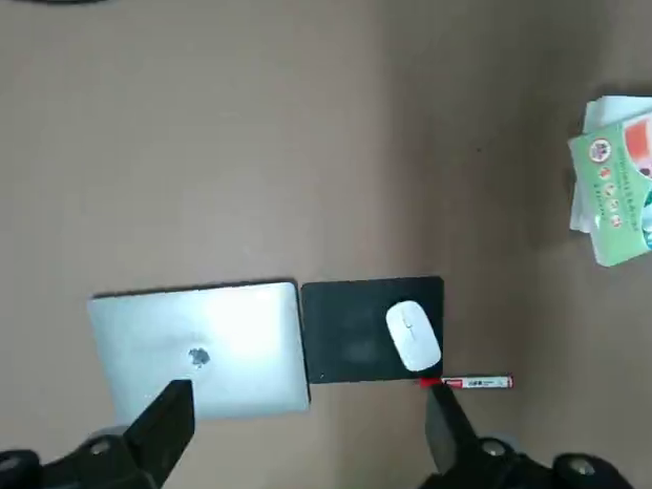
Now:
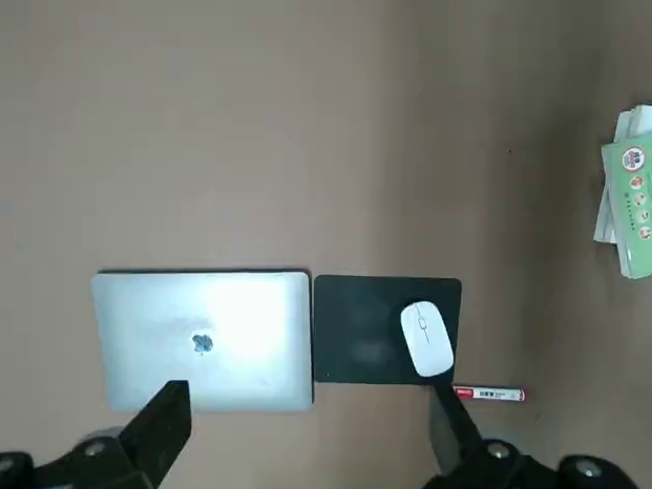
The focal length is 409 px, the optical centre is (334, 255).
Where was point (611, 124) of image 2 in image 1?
[579, 116]
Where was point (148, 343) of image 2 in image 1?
[147, 360]
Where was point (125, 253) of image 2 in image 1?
[116, 276]
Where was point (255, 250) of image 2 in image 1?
[241, 264]
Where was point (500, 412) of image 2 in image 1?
[489, 401]
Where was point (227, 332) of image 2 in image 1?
[221, 343]
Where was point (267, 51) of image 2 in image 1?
[235, 70]
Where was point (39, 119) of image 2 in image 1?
[18, 153]
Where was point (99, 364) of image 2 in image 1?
[102, 383]
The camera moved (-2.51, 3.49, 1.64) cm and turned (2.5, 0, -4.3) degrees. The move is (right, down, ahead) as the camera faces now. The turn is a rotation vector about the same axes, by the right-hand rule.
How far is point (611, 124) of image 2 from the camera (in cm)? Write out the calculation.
Same point in image 1: (579, 116)
Lens distortion: small
Corrected for the turn = (579, 116) rotated by (-2.5, 0, 4.3) degrees = (585, 154)
Shift in y = 154 - 124 = 30 px
Pixels from centre = 154 - 255 = -101 px
Depth = (focal length * move down - pixels from centre * move ahead) / shift = (409 * 3.49 - (-101) * 1.64) / 30 = (1427.41 - (-165.64)) / 30 = 1593.05 / 30 = 53.1 cm
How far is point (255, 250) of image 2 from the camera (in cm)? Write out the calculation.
Same point in image 1: (241, 264)
Lens distortion: small
Corrected for the turn = (241, 264) rotated by (-2.5, 0, 4.3) degrees = (240, 275)
Shift in y = 275 - 250 = 25 px
Pixels from centre = 275 - 255 = 20 px
Depth = (focal length * move down - pixels from centre * move ahead) / shift = (409 * 3.49 - 20 * 1.64) / 25 = (1427.41 - 32.8) / 25 = 1394.61 / 25 = 55.8 cm
